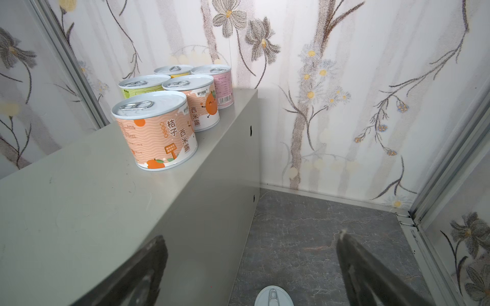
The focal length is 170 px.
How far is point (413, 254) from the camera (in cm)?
44.2
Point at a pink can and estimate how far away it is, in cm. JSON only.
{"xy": [220, 71], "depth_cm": 31.2}
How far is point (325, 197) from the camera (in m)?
0.601
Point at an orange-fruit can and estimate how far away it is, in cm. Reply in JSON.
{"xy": [152, 116], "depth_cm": 16.4}
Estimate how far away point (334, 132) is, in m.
0.523
